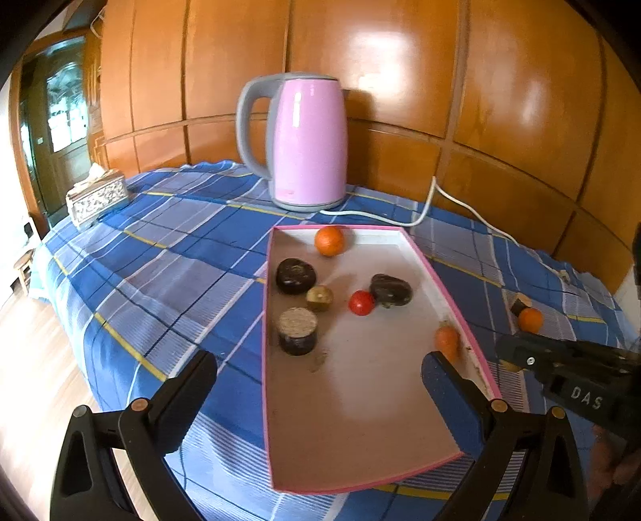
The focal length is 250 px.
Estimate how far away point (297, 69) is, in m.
0.420
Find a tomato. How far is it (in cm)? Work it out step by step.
Location: (361, 304)
Endpoints: (351, 295), (372, 310)
Size in the image = √((372 − 351)² + (310 − 295)²) = 26 px
Actual size ≈ 2.5 cm
Distance = focal length × actual size ÷ size in the image = 250 × 2.5 ÷ 26 = 24.0 cm
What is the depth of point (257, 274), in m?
0.294
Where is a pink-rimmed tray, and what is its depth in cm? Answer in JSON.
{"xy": [350, 414], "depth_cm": 17.2}
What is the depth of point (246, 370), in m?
0.196
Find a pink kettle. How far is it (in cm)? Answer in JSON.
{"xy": [305, 140], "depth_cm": 34.5}
